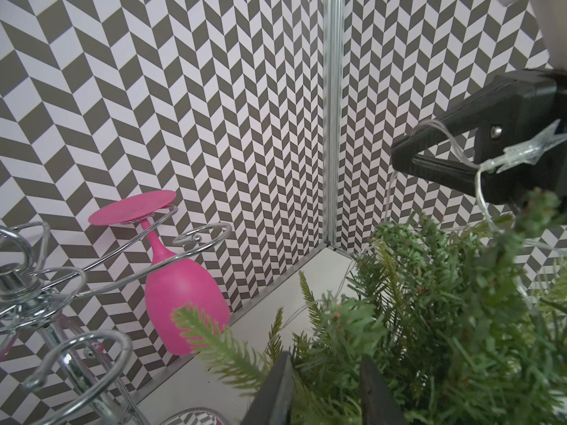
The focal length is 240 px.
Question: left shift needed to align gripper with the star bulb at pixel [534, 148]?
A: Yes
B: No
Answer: B

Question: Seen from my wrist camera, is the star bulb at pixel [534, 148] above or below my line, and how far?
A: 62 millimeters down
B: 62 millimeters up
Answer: B

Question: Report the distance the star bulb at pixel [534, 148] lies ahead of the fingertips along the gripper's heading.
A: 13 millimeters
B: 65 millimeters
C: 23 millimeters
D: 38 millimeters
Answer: B

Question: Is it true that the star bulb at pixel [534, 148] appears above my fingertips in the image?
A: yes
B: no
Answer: A

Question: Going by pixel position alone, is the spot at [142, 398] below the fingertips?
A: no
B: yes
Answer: B

